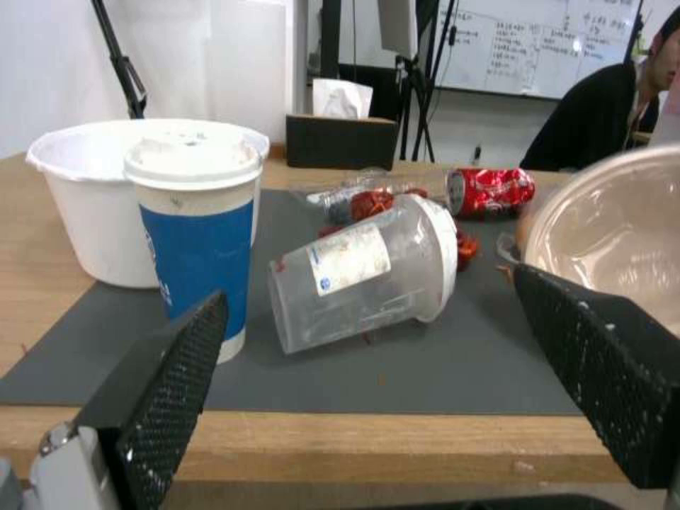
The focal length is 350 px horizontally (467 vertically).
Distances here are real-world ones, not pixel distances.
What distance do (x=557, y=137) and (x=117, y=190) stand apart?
1946 millimetres

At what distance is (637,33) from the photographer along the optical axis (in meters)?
2.337

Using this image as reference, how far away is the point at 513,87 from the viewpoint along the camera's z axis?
8.019 ft

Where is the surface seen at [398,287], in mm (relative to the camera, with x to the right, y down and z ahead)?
(47, 17, 268)

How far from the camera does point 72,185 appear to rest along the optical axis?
0.281 meters

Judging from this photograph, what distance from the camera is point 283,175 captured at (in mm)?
652

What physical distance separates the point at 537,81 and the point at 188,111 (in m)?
2.539

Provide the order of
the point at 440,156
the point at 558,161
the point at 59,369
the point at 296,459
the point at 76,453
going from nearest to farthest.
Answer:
the point at 76,453 → the point at 296,459 → the point at 59,369 → the point at 558,161 → the point at 440,156

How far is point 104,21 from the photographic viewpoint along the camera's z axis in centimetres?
61.6

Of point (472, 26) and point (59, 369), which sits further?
point (472, 26)

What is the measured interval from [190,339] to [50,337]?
260 millimetres

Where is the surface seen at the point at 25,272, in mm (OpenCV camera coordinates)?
(-314, 10, 342)

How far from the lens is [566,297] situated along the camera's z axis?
92 millimetres

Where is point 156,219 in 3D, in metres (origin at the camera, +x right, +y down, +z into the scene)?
(-0.114, -0.018, 0.215)

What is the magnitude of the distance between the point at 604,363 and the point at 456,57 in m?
2.621

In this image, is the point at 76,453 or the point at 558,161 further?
the point at 558,161

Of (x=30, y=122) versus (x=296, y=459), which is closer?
(x=296, y=459)

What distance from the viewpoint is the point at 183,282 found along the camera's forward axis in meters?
0.231

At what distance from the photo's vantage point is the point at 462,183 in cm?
51.2

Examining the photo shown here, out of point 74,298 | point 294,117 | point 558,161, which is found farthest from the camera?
point 558,161

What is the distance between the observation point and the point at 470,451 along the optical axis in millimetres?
218

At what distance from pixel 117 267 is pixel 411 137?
2.391m

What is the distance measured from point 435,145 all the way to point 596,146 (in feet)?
4.147
